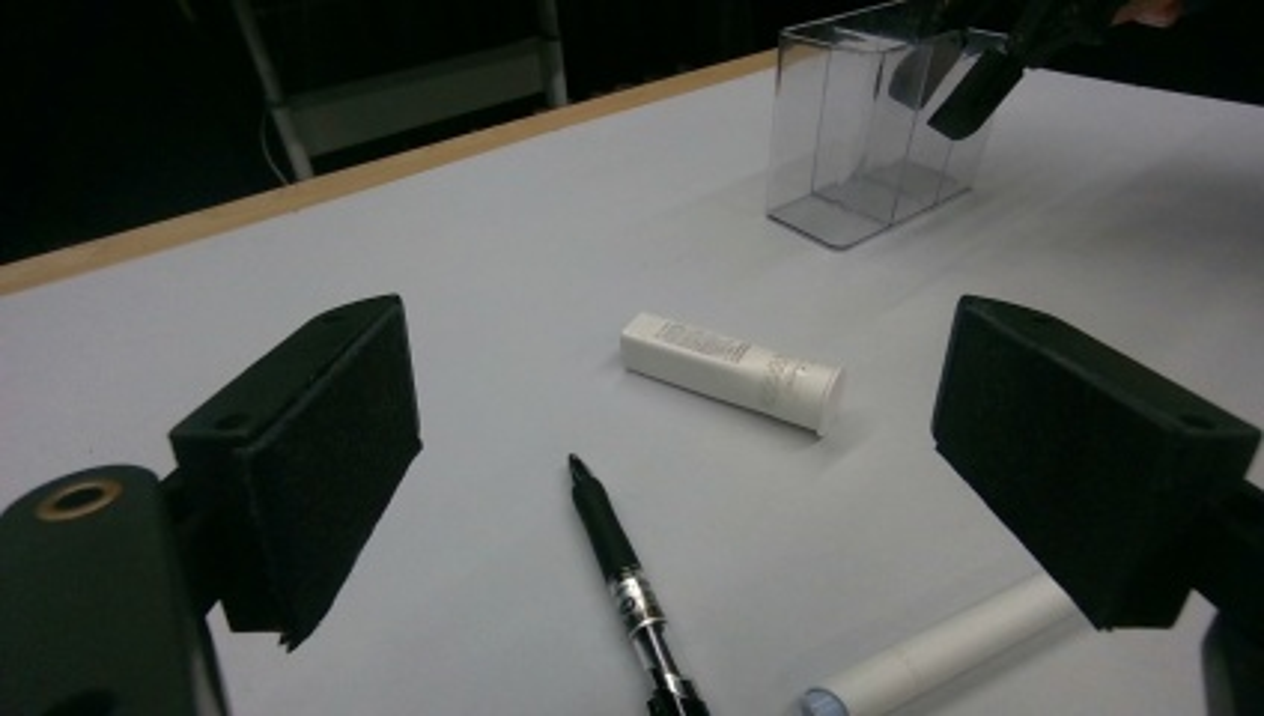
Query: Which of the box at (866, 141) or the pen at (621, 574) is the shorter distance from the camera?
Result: The pen is closest.
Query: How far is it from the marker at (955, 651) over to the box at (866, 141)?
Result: Approximately 23.8 cm.
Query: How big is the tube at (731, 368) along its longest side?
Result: Around 8.9 cm, longest side.
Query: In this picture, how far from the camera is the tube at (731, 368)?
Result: Its depth is about 24.6 cm.
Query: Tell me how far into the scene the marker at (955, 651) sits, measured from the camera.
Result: Somewhere near 16.9 cm.
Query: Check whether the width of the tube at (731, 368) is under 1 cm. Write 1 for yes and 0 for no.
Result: 0
